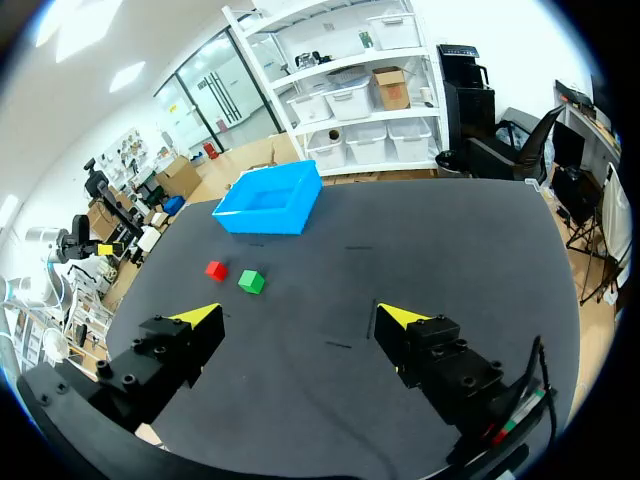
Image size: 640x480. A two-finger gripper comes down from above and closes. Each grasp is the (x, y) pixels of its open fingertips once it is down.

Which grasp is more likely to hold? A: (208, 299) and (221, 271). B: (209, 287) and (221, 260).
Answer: B

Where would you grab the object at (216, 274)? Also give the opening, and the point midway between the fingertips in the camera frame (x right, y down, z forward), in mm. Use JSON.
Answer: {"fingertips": [[205, 278], [232, 267]], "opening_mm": 78, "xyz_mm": [-191, 86, 420]}

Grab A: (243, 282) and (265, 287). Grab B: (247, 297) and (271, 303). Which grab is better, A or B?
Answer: A

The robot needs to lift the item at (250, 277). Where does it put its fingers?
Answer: [[249, 298], [259, 271]]

